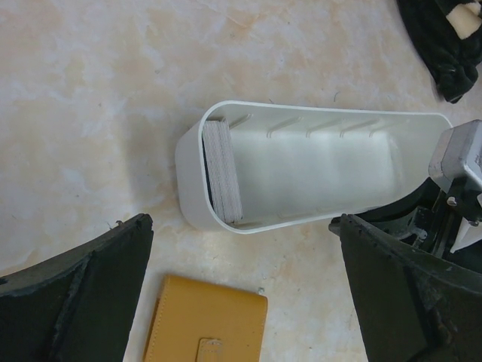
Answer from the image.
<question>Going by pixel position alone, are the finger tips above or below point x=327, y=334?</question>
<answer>The finger tips appear above point x=327, y=334 in the image.</answer>
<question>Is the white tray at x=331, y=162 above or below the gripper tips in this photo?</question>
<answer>The white tray at x=331, y=162 appears above the gripper tips in the photo.</answer>
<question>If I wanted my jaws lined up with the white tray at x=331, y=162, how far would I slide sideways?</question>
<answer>Something like 107 millimeters to the right.</answer>
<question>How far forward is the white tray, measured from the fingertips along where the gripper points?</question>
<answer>About 195 millimeters along the axis.</answer>
